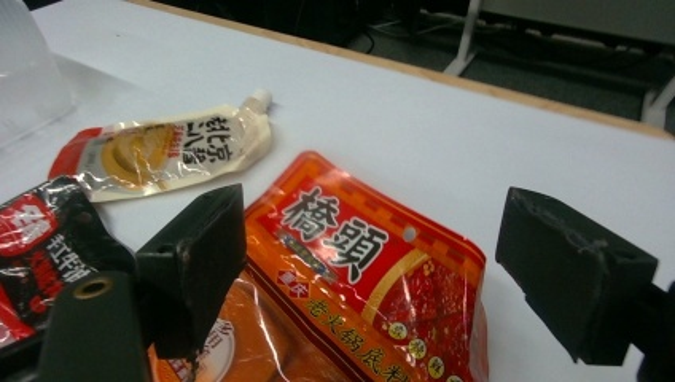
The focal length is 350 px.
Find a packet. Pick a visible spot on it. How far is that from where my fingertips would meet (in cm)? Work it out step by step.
Where the fingertips would meet: pixel (364, 210), depth ~ 11.2 cm
Packet: pixel (132, 159), depth ~ 25.2 cm
Forward = object depth - fingertip depth = 25.2 - 11.2 = 14.0 cm
Right of the fingertips ~ -15.8 cm
Down from the fingertips ~ -2.9 cm
Distance = sqrt(forward**2 + right**2 + down**2) = sqrt(14.0**2 + (-15.8)**2 + (-2.9)**2) = 21.3 cm
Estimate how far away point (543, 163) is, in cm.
25.9
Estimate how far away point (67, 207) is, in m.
0.226
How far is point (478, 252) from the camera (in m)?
0.160
